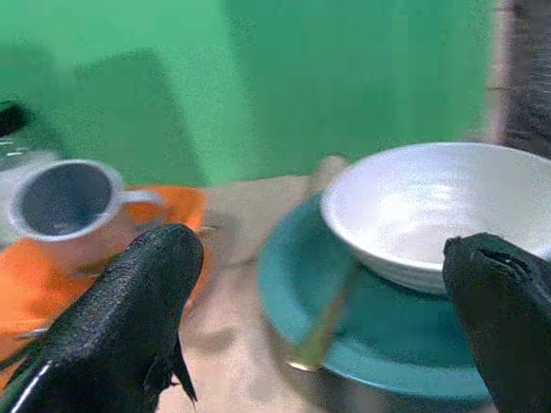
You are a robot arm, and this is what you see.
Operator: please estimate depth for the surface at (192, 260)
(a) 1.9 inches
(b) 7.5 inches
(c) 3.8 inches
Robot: (c)
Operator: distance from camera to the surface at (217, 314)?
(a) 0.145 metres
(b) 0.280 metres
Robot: (b)
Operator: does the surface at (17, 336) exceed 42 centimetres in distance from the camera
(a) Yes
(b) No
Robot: (b)
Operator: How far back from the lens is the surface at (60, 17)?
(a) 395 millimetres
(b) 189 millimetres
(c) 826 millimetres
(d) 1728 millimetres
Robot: (a)
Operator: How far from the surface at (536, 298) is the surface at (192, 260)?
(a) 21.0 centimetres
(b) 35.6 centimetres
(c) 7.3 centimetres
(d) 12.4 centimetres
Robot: (c)
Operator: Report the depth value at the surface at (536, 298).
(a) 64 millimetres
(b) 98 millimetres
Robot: (a)
